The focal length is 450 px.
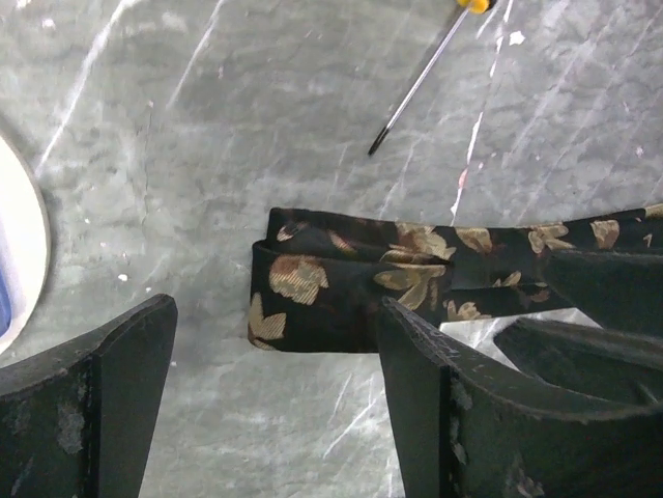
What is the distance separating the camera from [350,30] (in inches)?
7.31

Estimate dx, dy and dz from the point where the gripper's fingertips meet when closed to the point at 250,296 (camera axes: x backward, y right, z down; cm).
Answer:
(-3.2, -1.4, 0.1)

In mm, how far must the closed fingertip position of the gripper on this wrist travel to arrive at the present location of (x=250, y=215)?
53

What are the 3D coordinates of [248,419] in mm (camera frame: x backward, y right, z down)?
(-210, -40, 81)

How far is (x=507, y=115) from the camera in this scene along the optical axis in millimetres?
228

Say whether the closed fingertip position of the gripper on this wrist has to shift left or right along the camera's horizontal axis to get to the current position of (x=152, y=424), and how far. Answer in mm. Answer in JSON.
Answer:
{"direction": "left", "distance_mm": 32}

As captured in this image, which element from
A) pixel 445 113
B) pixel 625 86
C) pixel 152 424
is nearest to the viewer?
pixel 152 424

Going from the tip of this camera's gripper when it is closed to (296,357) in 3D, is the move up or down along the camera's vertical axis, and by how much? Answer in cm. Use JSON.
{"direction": "down", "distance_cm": 3.3}

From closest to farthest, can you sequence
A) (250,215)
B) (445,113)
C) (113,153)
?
1. (113,153)
2. (250,215)
3. (445,113)

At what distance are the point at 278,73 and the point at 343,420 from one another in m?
0.171

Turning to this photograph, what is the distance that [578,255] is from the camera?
17.1 cm

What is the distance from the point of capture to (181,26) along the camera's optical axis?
16.0 cm

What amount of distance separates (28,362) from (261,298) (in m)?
0.098

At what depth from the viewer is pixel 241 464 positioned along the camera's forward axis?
0.705 ft

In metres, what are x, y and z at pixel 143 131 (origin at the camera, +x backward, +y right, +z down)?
(-0.163, -0.071, -0.044)

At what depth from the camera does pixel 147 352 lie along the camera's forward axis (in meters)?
0.116

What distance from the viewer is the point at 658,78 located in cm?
26.3

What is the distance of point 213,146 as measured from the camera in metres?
0.174

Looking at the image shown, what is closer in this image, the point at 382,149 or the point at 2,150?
the point at 2,150

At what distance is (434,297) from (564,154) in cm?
12.6

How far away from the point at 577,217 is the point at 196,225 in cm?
21.3

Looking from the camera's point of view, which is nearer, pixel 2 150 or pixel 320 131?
pixel 2 150

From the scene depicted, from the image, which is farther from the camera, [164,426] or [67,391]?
[164,426]

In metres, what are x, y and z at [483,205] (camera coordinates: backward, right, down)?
(-0.235, 0.077, -0.022)

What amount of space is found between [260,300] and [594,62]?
21.1 centimetres

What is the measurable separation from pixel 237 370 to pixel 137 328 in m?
0.101

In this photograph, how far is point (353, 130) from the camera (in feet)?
0.645
